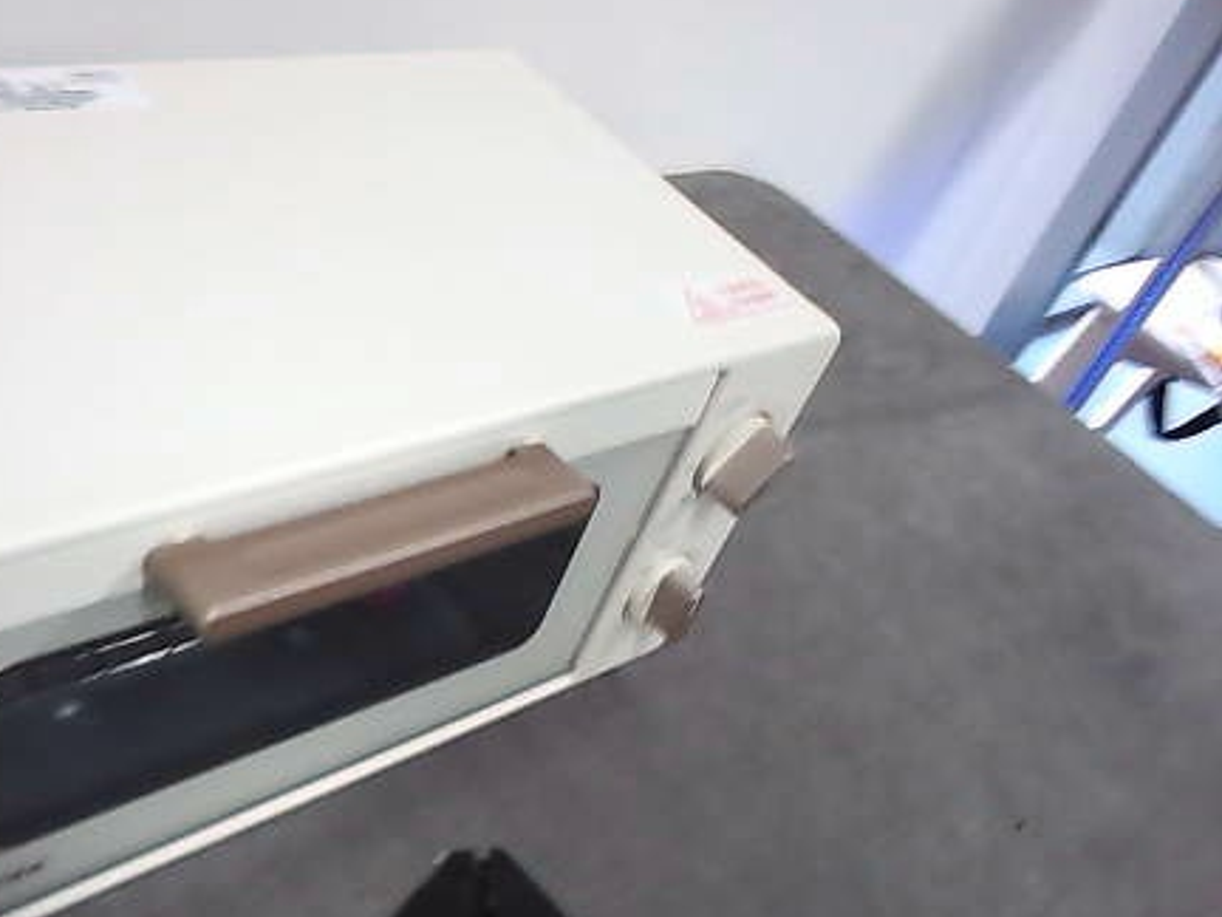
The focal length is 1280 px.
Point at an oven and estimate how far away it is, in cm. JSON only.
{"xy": [205, 437], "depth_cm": 33.3}
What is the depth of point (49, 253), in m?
0.370
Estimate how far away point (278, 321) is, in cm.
37.6
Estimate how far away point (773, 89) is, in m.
1.024
